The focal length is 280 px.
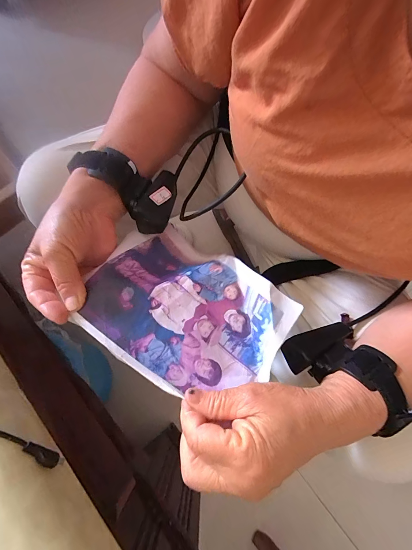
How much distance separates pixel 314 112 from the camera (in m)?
0.184

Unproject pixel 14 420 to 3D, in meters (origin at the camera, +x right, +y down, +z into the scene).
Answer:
(-0.159, 0.121, 0.228)

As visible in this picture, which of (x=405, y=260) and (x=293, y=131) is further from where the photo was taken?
(x=405, y=260)

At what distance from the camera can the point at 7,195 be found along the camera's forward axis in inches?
15.46

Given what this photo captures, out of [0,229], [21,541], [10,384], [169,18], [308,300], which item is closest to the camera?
[21,541]

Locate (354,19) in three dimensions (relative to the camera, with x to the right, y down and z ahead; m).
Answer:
(0.080, -0.137, 0.148)

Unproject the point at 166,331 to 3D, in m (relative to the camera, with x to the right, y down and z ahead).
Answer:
(-0.035, 0.050, 0.244)

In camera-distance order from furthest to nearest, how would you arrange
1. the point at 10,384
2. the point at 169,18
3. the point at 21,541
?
1. the point at 10,384
2. the point at 169,18
3. the point at 21,541

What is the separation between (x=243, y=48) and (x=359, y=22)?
0.232ft

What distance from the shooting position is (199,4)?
20.3cm

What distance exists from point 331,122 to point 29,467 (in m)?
0.335

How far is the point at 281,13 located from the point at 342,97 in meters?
0.060

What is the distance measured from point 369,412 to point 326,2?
0.850ft

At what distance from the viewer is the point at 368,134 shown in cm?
18.2

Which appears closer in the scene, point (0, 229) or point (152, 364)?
point (152, 364)

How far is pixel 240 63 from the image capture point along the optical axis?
193 mm

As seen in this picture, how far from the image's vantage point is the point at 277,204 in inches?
10.29

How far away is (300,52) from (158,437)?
2.420ft

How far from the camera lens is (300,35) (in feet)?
0.523

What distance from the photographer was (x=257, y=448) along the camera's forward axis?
0.574ft

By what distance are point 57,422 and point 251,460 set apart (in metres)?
0.237

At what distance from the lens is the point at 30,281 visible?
239mm
